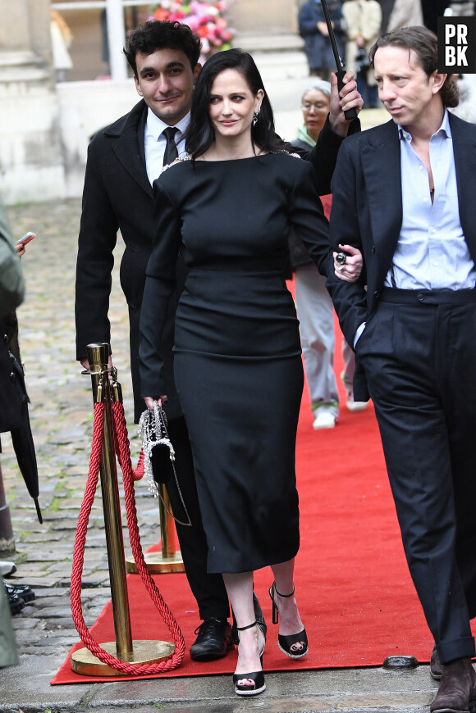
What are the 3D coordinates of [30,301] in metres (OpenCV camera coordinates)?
(-2.11, -0.56, 25.24)

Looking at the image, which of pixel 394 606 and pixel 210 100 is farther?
pixel 394 606

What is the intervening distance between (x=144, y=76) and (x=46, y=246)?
69.2ft

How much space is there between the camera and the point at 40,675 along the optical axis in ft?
29.0

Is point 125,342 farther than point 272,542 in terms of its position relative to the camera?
Yes

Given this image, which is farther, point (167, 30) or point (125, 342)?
point (125, 342)

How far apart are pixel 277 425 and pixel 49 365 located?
41.3 feet

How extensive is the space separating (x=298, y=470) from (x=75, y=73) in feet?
87.5

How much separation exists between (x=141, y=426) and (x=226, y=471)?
1.51ft

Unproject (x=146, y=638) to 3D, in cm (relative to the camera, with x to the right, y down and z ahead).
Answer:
(-35, 107, 942)

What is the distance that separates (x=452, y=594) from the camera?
24.6 feet

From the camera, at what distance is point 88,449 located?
16032 millimetres

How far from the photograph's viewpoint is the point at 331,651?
8773mm

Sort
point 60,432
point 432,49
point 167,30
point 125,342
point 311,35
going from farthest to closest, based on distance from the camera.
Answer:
1. point 311,35
2. point 125,342
3. point 60,432
4. point 167,30
5. point 432,49

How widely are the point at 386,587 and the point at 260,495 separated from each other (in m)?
2.14

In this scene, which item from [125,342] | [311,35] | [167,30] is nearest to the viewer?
[167,30]

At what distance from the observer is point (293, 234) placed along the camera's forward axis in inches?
657

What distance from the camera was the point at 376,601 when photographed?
9901 millimetres

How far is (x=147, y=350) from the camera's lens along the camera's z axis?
27.7ft

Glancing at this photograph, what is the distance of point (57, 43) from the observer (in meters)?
39.0

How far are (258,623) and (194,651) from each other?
12.0 inches

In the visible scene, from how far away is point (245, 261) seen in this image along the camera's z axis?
8243mm

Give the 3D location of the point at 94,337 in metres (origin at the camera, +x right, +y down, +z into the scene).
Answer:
(-0.54, -0.07, 9.39)
